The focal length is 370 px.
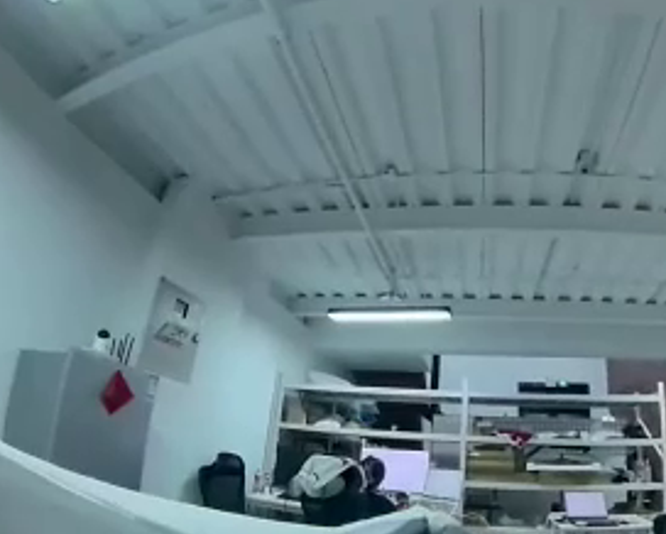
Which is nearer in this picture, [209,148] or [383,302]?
[209,148]

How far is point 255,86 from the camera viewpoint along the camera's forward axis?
1.961 meters

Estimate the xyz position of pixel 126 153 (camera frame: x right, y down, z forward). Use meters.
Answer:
(-1.367, -0.767, 2.431)

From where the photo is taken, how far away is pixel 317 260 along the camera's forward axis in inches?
139.30

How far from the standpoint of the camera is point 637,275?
2555 mm

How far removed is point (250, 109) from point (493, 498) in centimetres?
365.3

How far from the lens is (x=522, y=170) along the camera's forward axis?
79.10 inches

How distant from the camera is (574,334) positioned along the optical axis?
339.2cm

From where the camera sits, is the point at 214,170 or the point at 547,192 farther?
the point at 214,170

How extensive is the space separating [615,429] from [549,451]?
89.3cm

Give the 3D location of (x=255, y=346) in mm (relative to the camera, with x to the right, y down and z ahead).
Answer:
(-767, 753, 3622)

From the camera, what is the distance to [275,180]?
102.76 inches

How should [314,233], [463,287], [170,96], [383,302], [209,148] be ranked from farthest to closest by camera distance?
1. [383,302]
2. [463,287]
3. [314,233]
4. [209,148]
5. [170,96]

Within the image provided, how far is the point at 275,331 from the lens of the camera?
399.7cm

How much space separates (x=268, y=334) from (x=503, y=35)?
3.270 meters

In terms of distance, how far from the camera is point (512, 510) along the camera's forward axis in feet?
8.796

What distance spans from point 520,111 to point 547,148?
30.0 centimetres

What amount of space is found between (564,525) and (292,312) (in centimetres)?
348.4

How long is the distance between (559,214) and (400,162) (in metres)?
1.090

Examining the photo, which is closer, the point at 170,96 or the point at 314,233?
the point at 170,96

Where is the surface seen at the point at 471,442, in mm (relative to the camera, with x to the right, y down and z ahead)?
(1205, 1572, 2900)

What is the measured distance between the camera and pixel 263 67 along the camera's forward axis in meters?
1.839

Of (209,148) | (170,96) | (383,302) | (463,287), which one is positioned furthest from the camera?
(383,302)
